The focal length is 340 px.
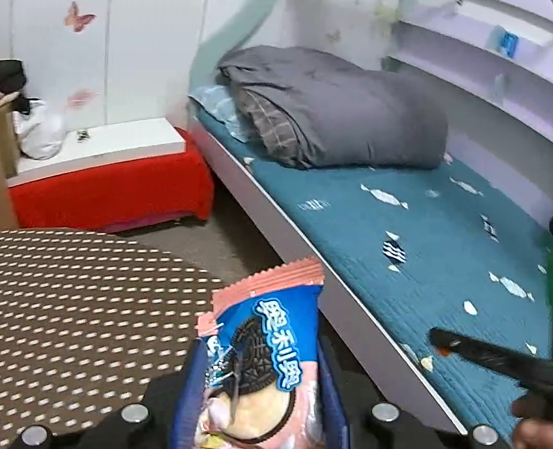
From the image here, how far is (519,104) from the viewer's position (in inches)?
47.41

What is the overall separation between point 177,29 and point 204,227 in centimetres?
88.1

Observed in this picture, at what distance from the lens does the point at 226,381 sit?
10.1 cm

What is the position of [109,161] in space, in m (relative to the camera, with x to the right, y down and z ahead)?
(-0.593, -0.241, 1.108)

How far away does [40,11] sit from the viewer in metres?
0.867

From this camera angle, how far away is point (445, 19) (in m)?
1.432

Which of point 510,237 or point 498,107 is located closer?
point 510,237

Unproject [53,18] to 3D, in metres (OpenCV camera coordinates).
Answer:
(-0.819, -0.826, 0.917)

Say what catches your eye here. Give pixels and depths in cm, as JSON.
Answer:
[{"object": "polka-dot tabletop", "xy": [60, 297], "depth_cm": 23.6}, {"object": "Oreo wrapper", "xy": [255, 374], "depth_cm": 10.0}]

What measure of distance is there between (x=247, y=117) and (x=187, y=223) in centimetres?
53.9

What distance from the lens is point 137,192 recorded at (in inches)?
47.02

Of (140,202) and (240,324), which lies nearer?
(240,324)

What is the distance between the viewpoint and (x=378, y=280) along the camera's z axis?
746mm

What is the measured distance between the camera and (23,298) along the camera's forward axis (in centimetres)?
22.4

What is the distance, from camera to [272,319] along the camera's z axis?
0.383ft

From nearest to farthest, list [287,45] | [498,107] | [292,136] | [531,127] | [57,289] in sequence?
[57,289] → [292,136] → [531,127] → [498,107] → [287,45]

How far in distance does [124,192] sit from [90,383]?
109.0 cm

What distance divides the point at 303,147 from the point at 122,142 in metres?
0.673
